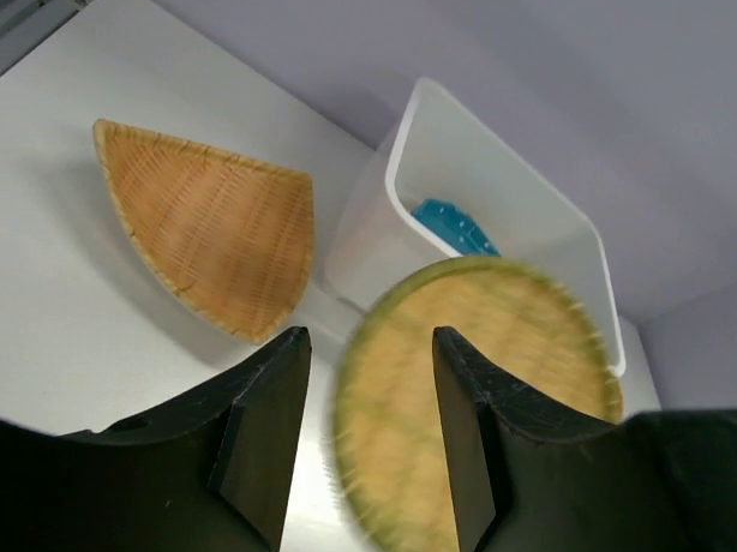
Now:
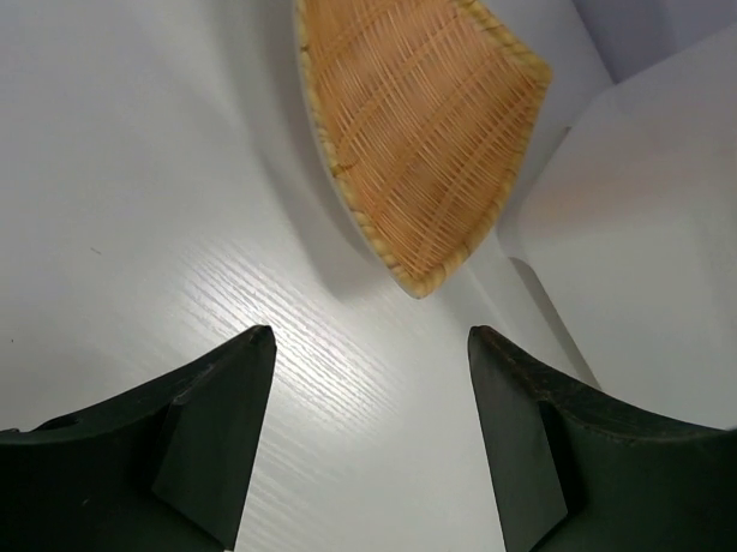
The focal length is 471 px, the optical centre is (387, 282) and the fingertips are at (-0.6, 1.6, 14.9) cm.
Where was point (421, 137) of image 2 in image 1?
[238, 249]
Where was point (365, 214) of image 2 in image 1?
[207, 309]
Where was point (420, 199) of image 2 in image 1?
[249, 287]
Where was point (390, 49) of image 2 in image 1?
[195, 207]
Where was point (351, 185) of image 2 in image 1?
[192, 296]
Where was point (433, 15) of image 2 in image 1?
[216, 175]
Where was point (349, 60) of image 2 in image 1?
[169, 225]
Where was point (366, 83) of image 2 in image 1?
[186, 233]
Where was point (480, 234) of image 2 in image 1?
[298, 293]
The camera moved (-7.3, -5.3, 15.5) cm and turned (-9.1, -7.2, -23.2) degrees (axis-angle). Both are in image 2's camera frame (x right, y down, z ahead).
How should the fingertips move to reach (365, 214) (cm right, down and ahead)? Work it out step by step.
Match in image 1: (207, 309)
Lens distortion: small
Without the rotation = (207, 309) rotated by (9.1, 7.2, 23.2) degrees = (287, 176)
Shift in x = 287 − 365 = -78 px
Pixels from centre = 287 − 387 = -100 px
Depth = (focal length × move right − pixels from centre × move ahead) ÷ shift = (471 × (-7.3) − (-100) × 15.5) ÷ (-78) = (-3438.3 − (-1550)) ÷ (-78) = -1888.3 ÷ (-78) = 24.2 cm
Right of the camera = (x − centre x) × depth ÷ focal length = (365 − 387) × 24.2 ÷ 471 = -1.1 cm
Down from the camera = (y − centre y) × depth ÷ focal length = (214 − 282) × 24.2 ÷ 471 = -3.5 cm
From the fingertips = (right, down, depth) − fingertips = (-1.1, -3.5, 24.2) − (-0.6, 1.6, 14.9) = (-0.5, -5.1, 9.3) cm
Is that point where the fingertips would close? no
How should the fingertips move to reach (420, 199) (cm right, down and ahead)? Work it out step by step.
Match in image 1: (249, 287)
Lens distortion: small
Without the rotation = (249, 287) rotated by (9.1, 7.2, 23.2) degrees = (332, 172)
Shift in x = 332 − 420 = -88 px
Pixels from centre = 332 − 387 = -55 px
Depth = (focal length × move right − pixels from centre × move ahead) ÷ shift = (471 × (-7.3) − (-55) × 15.5) ÷ (-88) = (-3438.3 − (-852.5)) ÷ (-88) = -2585.8 ÷ (-88) = 29.4 cm
Right of the camera = (x − centre x) × depth ÷ focal length = (420 − 387) × 29.4 ÷ 471 = 2.1 cm
Down from the camera = (y − centre y) × depth ÷ focal length = (199 − 282) × 29.4 ÷ 471 = -5.2 cm
From the fingertips = (right, down, depth) − fingertips = (2.1, -5.2, 29.4) − (-0.6, 1.6, 14.9) = (2.7, -6.8, 14.5) cm
Is that point where the fingertips would close? no
